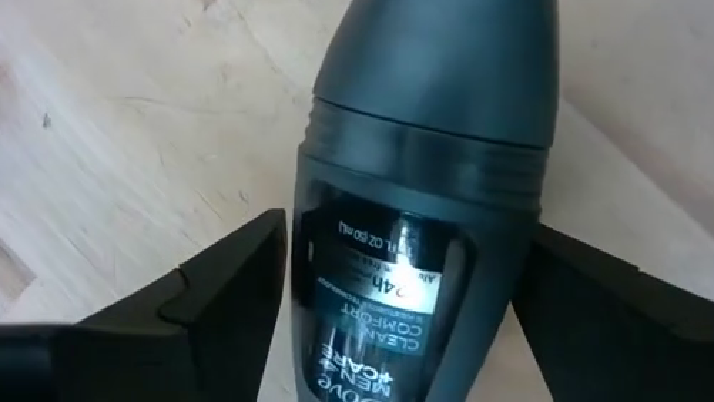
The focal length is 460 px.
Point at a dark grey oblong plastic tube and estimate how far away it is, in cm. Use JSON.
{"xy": [428, 140], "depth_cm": 7.3}
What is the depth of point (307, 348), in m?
0.086
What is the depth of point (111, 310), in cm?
6.2
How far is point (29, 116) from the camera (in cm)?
12.2
